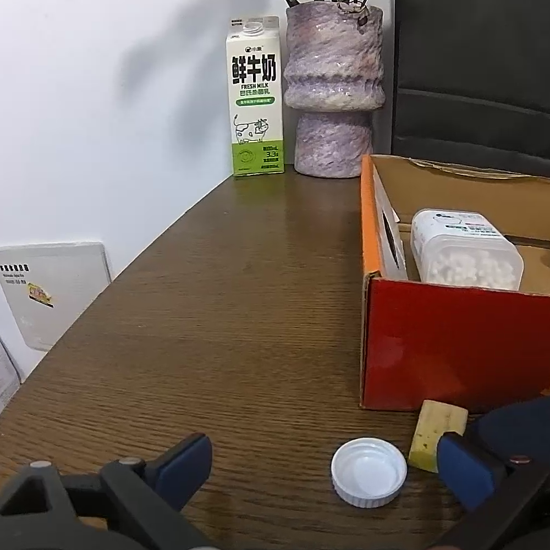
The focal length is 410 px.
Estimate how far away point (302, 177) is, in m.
0.53
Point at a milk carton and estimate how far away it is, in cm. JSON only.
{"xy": [253, 39], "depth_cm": 42.9}
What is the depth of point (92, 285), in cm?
82.3
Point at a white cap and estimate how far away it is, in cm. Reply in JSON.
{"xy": [370, 468], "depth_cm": 15.8}
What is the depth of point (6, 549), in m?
0.05
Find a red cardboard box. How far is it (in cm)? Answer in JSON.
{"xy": [477, 349], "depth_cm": 16.4}
